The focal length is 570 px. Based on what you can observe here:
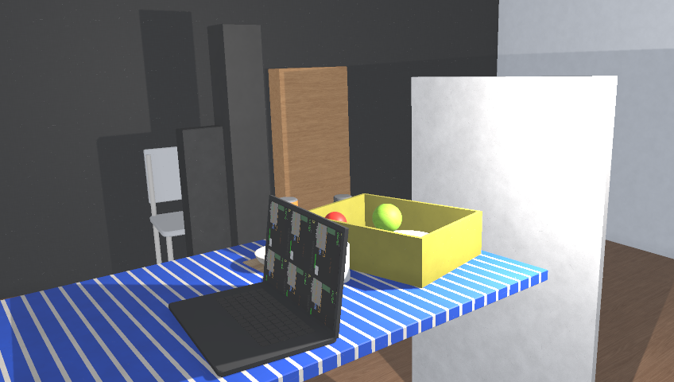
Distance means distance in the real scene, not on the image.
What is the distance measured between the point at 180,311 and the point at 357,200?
696 millimetres

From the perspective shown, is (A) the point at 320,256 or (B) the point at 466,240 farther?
(B) the point at 466,240

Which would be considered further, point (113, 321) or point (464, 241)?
point (464, 241)

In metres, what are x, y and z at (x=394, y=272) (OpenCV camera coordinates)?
(0.139, 0.196, 1.364)

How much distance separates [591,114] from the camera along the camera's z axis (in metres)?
1.501

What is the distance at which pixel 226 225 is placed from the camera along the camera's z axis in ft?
9.297

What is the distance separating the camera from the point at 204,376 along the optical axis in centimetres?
97.1

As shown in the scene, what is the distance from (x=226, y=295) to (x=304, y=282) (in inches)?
8.49

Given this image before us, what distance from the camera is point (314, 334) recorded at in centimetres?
108.5

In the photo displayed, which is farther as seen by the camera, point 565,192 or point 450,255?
point 565,192

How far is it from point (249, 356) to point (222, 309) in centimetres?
22.7

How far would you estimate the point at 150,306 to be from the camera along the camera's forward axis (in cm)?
126.7

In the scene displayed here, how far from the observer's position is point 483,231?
1.858 metres

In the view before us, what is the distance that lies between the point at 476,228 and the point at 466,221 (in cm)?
6.6

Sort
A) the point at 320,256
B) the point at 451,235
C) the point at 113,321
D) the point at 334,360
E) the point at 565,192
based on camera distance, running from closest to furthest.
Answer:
the point at 334,360 → the point at 320,256 → the point at 113,321 → the point at 451,235 → the point at 565,192

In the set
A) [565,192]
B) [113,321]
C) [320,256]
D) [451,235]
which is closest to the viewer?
[320,256]

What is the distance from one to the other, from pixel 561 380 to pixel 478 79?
949 millimetres

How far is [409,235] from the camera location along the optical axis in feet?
4.324

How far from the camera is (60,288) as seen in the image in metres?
1.392

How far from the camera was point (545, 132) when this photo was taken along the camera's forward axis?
1619 millimetres

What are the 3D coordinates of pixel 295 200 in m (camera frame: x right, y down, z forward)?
(-0.126, 0.028, 1.710)

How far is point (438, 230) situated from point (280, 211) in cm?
37.9

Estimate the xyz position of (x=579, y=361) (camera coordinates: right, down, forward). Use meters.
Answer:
(0.704, 0.494, 1.644)
